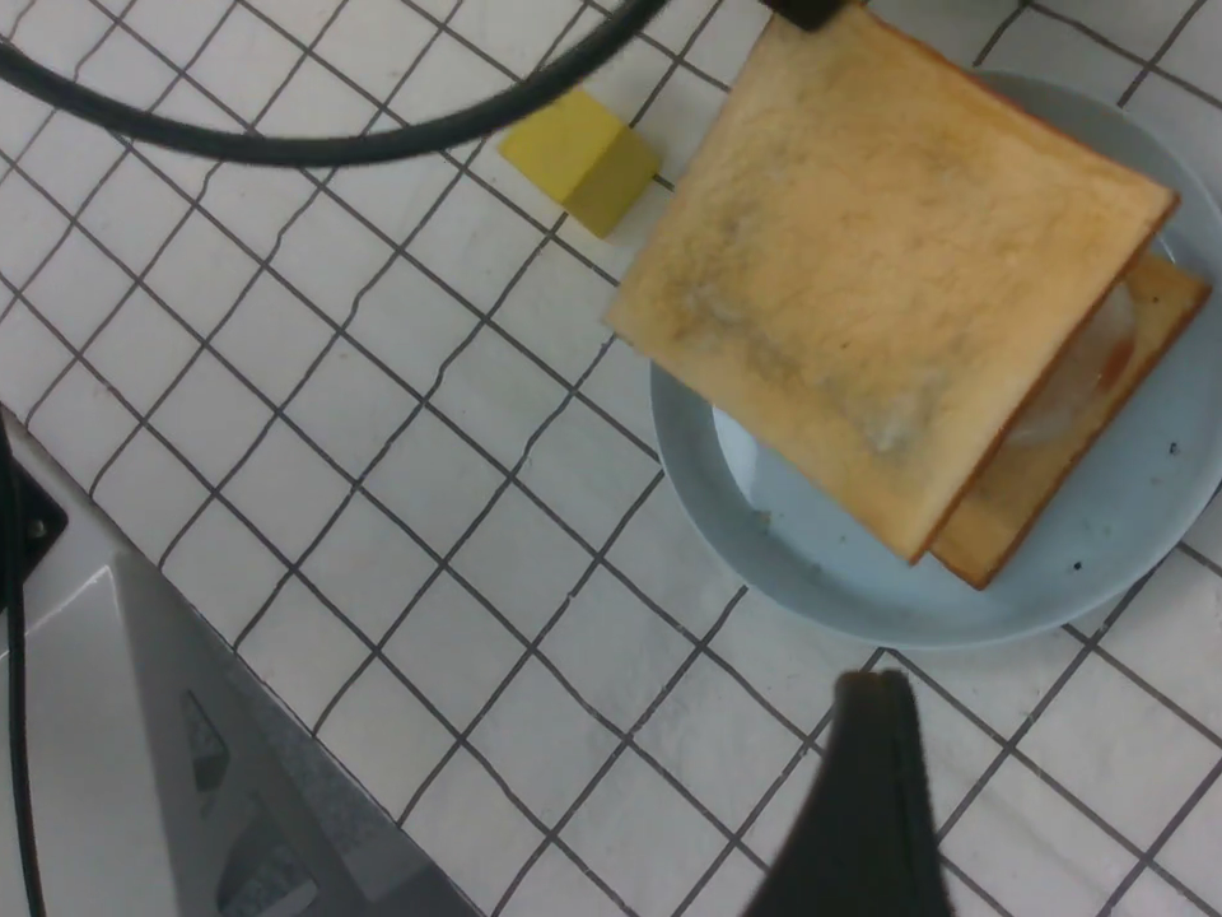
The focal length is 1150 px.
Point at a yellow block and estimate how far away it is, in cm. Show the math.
Location: (570, 148)
Opposite edges: (548, 195), (615, 116)
Size in pixels = sqrt((615 - 548)^2 + (195 - 116)^2) = 104 px
Actual size: about 3.5 cm
Distance = focal length * actual size / size in pixels = 1150 * 3.5 / 104 = 38.7 cm
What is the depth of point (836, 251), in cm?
32.1
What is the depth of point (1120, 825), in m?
0.337
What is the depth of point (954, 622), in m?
0.354
